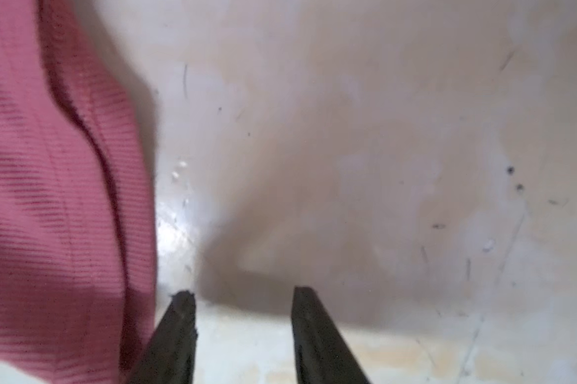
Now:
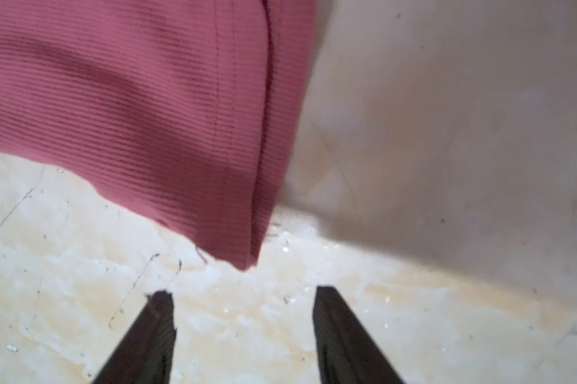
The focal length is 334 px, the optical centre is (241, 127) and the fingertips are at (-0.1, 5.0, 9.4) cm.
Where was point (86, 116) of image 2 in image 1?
out of view
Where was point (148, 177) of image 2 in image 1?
out of view
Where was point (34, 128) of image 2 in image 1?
out of view
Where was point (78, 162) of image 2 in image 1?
out of view
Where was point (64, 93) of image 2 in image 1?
out of view
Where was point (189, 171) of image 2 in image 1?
[46, 304]
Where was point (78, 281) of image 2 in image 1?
out of view
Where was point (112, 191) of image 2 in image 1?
out of view
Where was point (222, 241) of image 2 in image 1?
[86, 378]
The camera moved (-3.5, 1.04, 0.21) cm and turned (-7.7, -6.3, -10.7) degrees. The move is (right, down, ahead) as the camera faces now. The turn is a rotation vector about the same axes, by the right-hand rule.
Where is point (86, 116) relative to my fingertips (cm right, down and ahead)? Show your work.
Match in image 1: out of view, so can't triangulate
Depth by eye ≈ 10.9 cm
Right of the camera = (x − centre x) × depth ÷ focal length = (86 − 241) × 10.9 ÷ 334 = -5.1 cm
Down from the camera = (y − centre y) × depth ÷ focal length = (116 − 127) × 10.9 ÷ 334 = -0.4 cm
From the fingertips = (right, down, depth) − fingertips = (-5.1, -0.4, 10.9) − (-0.1, 5.0, 9.4) = (-5.0, -5.4, 1.5) cm
Would the fingertips close on that exact spot? no
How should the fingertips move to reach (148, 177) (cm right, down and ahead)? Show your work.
Match in image 1: out of view, so can't triangulate
Depth by eye ≈ 10.7 cm
Right of the camera = (x − centre x) × depth ÷ focal length = (148 − 241) × 10.7 ÷ 334 = -3.0 cm
Down from the camera = (y − centre y) × depth ÷ focal length = (177 − 127) × 10.7 ÷ 334 = 1.6 cm
From the fingertips = (right, down, depth) − fingertips = (-3.0, 1.6, 10.7) − (-0.1, 5.0, 9.4) = (-2.9, -3.4, 1.3) cm
Would the fingertips close on that exact spot? no
